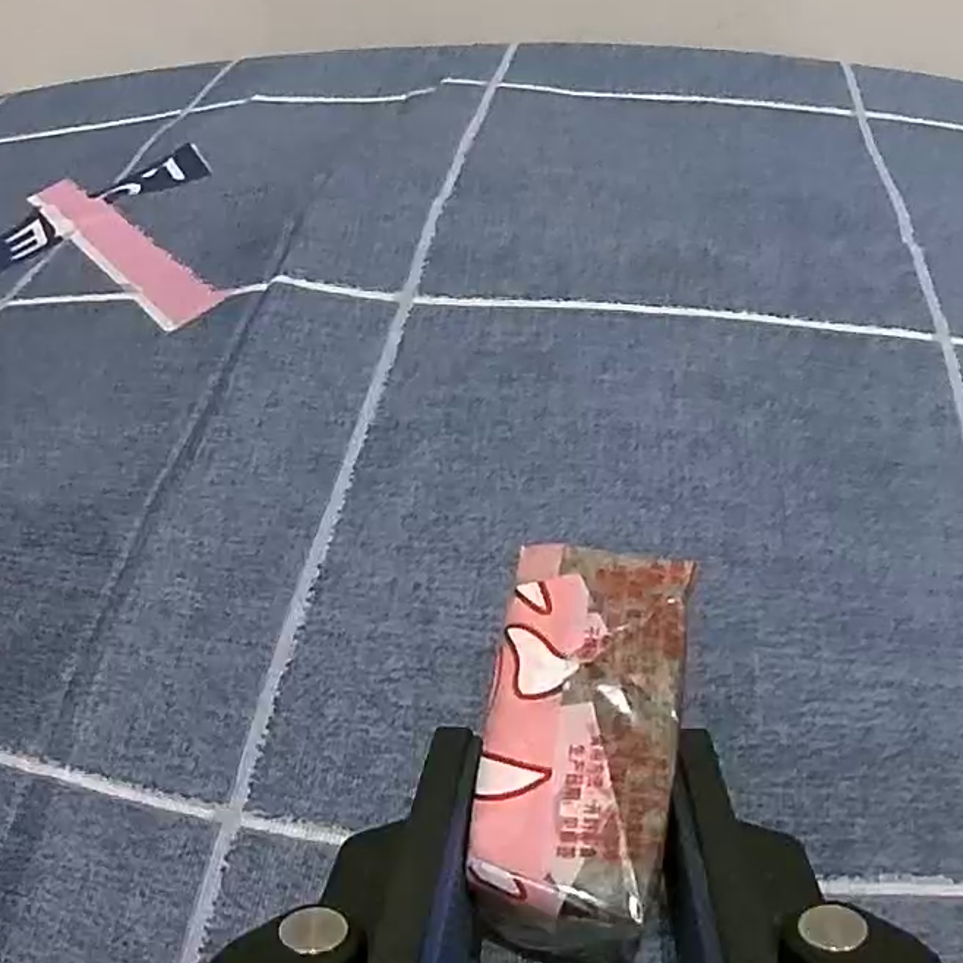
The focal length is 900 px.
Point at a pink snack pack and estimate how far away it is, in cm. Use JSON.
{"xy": [578, 733], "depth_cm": 10.3}
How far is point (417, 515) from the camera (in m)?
0.165
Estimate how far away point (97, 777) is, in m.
0.131
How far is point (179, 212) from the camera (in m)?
0.243
